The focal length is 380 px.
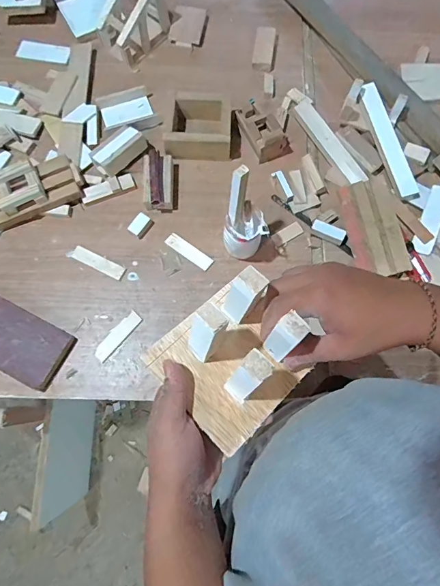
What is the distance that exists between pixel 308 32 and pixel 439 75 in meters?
0.286

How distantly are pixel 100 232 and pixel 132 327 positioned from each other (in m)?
0.181

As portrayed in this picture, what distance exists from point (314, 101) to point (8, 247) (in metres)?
0.628

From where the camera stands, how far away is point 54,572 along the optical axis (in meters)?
1.225

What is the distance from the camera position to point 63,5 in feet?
2.646

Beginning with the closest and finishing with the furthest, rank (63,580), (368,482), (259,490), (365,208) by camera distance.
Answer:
(368,482) < (259,490) < (365,208) < (63,580)

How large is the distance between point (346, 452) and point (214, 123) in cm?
62.7

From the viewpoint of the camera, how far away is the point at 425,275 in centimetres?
64.1

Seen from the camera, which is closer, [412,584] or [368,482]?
[412,584]

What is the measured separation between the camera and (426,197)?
0.665 metres

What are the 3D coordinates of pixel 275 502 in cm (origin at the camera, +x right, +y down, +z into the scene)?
(4.4, 16.2, 29.9)

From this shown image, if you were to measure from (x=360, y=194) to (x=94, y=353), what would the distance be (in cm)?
51.7

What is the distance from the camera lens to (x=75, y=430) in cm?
126.1

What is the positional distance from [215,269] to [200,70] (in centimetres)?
43.3

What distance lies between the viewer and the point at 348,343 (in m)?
0.314

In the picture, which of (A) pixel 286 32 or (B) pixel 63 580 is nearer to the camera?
(A) pixel 286 32

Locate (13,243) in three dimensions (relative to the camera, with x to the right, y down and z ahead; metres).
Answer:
(-0.359, -0.087, 0.674)

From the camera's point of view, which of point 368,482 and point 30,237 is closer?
point 368,482

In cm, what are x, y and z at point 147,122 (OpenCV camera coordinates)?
(-13.6, -31.8, 70.7)

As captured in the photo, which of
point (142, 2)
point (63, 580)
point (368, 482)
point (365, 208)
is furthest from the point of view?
point (63, 580)

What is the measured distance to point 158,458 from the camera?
0.310 meters

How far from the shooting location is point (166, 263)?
2.164ft

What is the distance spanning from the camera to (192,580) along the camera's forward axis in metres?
0.309
